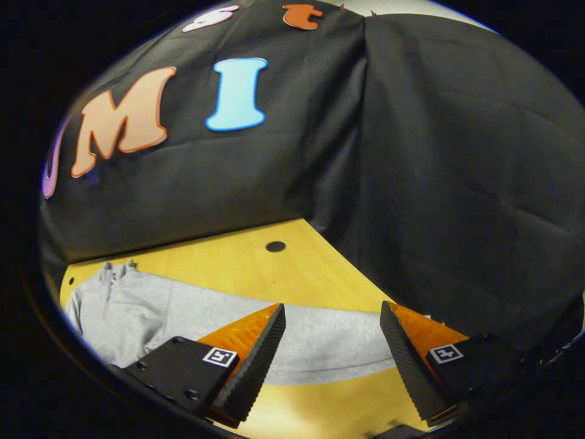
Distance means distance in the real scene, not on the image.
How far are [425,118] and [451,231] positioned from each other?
0.428 meters

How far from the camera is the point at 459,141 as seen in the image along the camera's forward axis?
37.3cm

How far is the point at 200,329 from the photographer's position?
249 mm

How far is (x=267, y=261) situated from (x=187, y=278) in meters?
0.191

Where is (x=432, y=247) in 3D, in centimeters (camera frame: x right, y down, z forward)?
(46.0, 10.5, 52.0)

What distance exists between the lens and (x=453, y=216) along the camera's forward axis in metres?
0.447

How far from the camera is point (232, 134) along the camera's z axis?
46.9cm

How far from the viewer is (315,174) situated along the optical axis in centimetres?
63.0

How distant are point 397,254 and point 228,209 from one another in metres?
0.611

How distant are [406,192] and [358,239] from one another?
0.323 m

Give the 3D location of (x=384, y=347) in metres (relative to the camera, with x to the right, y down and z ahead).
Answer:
(0.117, 0.206, 0.197)

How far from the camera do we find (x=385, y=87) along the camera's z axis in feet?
1.673

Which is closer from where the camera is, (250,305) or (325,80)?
(250,305)

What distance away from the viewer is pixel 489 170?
31.5 cm

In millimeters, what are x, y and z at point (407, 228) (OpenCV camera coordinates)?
(397, 34, 591)

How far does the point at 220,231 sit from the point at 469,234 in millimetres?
758

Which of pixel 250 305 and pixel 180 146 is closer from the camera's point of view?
pixel 250 305

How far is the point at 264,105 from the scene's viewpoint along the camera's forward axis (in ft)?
1.545

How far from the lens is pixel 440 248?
498 millimetres

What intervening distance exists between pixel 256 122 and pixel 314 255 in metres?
0.431

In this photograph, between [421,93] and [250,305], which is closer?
[250,305]
